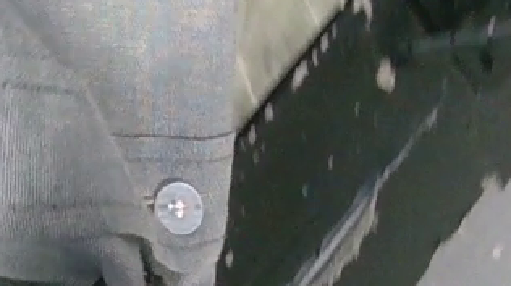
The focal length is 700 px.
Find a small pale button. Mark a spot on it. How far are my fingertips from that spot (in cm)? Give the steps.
Where the fingertips would meet: at (134, 285), depth ≈ 14.9 cm
Small pale button: at (177, 204), depth ≈ 17.0 cm
Forward = object depth - fingertip depth = 17.0 - 14.9 = 2.1 cm
Right of the fingertips ≈ 0.9 cm
Down from the fingertips ≈ -1.7 cm
Straight-line distance = sqrt(forward^2 + right^2 + down^2) = sqrt(2.1^2 + 0.9^2 + (-1.7)^2) = 2.8 cm
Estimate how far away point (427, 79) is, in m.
0.299
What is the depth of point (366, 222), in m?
0.298
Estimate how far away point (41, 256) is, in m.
0.133
